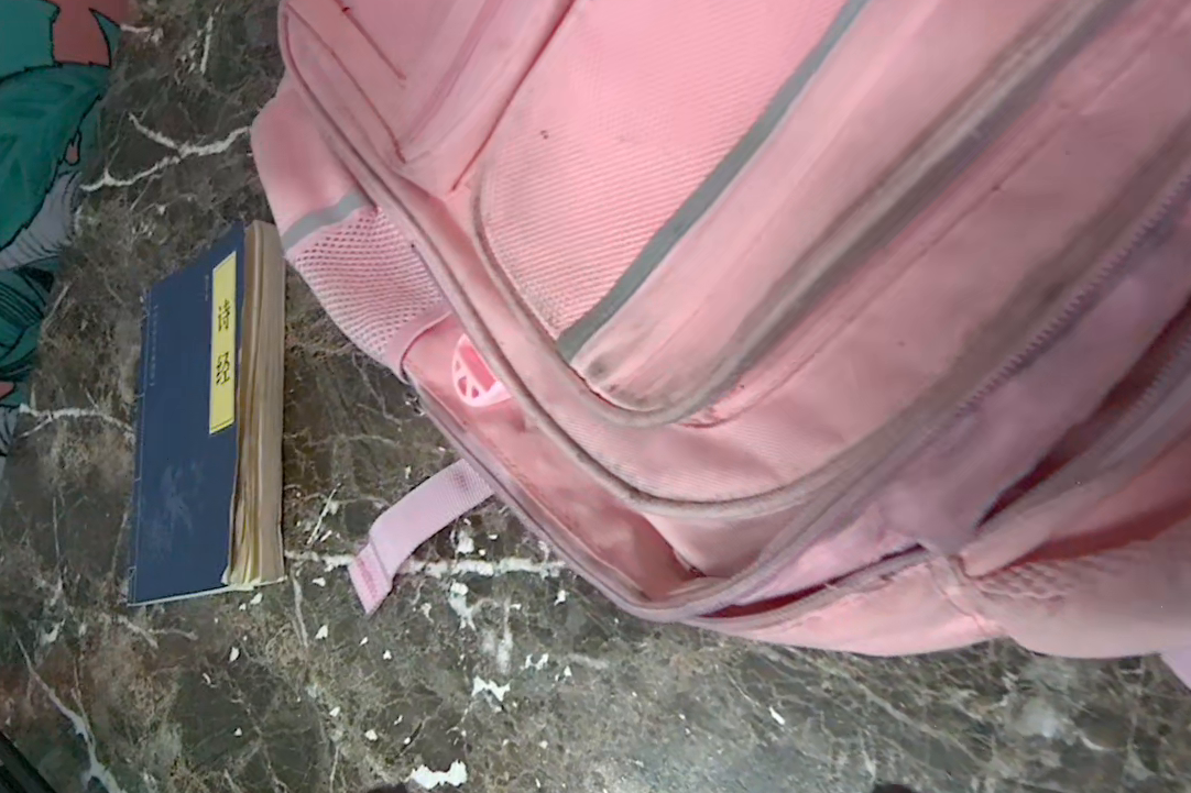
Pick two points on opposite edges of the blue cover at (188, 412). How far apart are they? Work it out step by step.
Real size ≈ 18.3 cm
Opposite edges: (181, 596), (194, 262)
Size in pixels = √((194 − 181)² + (596 − 262)²) = 334 px
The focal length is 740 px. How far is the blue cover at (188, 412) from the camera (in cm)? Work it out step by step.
Distance = focal length × real size / size in pixels = 740 × 18.3 / 334 = 40.5 cm
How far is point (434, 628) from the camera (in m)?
0.328
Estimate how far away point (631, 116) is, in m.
0.251
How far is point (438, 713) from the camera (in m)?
0.319
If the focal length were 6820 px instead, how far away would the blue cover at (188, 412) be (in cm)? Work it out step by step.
Distance = focal length × real size / size in pixels = 6820 × 18.3 / 334 = 373.7 cm
